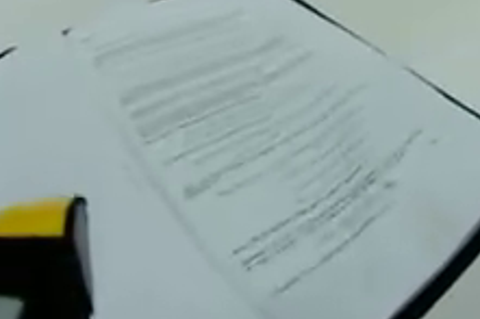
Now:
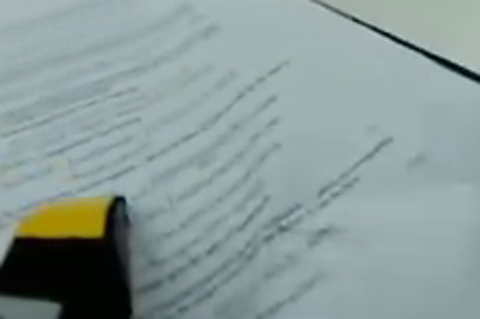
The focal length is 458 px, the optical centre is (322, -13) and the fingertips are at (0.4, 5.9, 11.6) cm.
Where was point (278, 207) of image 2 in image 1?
[343, 209]
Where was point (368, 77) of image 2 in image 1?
[405, 109]
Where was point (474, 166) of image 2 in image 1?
[466, 181]
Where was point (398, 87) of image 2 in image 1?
[423, 119]
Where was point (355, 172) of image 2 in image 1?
[393, 185]
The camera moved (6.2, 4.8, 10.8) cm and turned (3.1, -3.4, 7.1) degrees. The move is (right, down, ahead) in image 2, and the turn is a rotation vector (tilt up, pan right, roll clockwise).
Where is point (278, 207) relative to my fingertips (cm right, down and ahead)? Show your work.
Match in image 1: (343, 209)
Lens distortion: too large to triangulate
Depth ≈ 11.7 cm
Right of the camera ≈ -1.2 cm
Down from the camera ≈ 6.1 cm
Offset = (right, down, depth) - fingertips = (-1.2, 6.1, 11.7) - (0.4, 5.9, 11.6) = (-1.6, 0.2, 0.1) cm
If I closed now, would that point be between the fingertips? yes
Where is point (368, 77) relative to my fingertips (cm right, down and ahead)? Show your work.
Match in image 1: (405, 109)
Lens distortion: too large to triangulate
Depth ≈ 16.9 cm
Right of the camera = (x - centre x) · depth / focal length = (368 - 322) · 16.9 / 458 = 1.7 cm
Down from the camera = (y - centre y) · depth / focal length = (77 - (-13)) · 16.9 / 458 = 3.3 cm
Offset = (right, down, depth) - fingertips = (1.7, 3.3, 16.9) - (0.4, 5.9, 11.6) = (1.3, -2.6, 5.3) cm
If I closed now, would that point be between the fingertips? no
